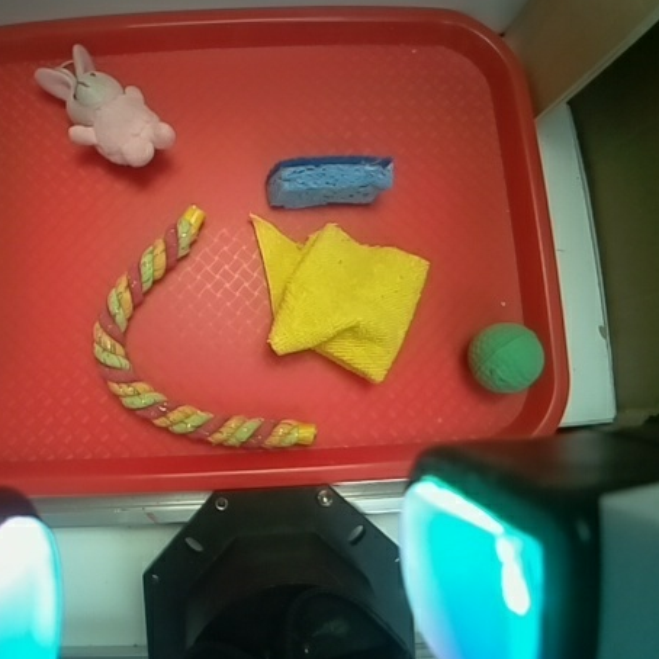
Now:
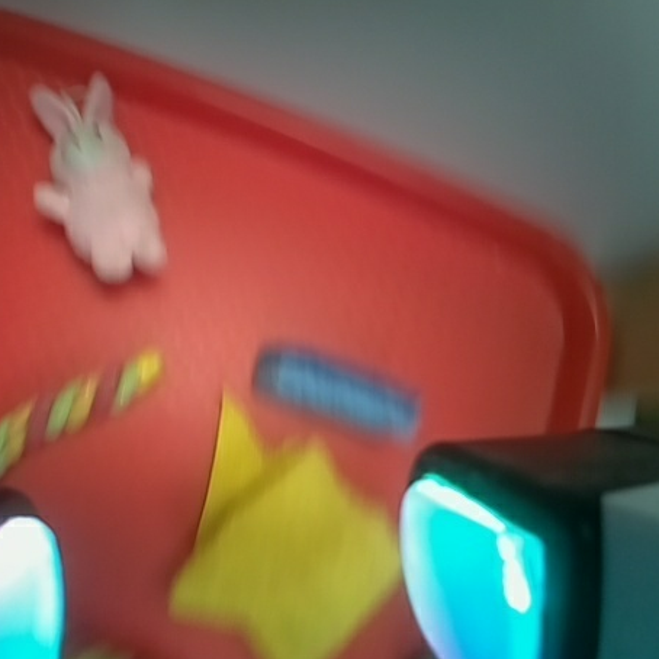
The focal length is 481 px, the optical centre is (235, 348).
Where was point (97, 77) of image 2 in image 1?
[77, 47]
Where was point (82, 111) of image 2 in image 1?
[74, 72]
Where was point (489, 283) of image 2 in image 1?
[411, 65]
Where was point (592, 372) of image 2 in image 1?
[515, 93]
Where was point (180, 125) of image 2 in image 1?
[142, 52]
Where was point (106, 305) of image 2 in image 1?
[146, 191]
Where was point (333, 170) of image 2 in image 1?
[262, 35]
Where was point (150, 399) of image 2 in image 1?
[203, 239]
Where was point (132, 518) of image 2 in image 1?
[225, 321]
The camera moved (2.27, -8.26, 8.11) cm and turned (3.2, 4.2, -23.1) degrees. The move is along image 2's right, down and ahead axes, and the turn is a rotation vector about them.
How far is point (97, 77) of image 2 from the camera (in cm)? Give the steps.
Match in image 1: (77, 47)
Lens distortion: too large to triangulate
Depth by eye ≈ 23.7 cm
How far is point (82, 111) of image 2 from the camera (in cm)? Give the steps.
Match in image 1: (74, 72)
Lens distortion: too large to triangulate
Depth by eye ≈ 23.0 cm
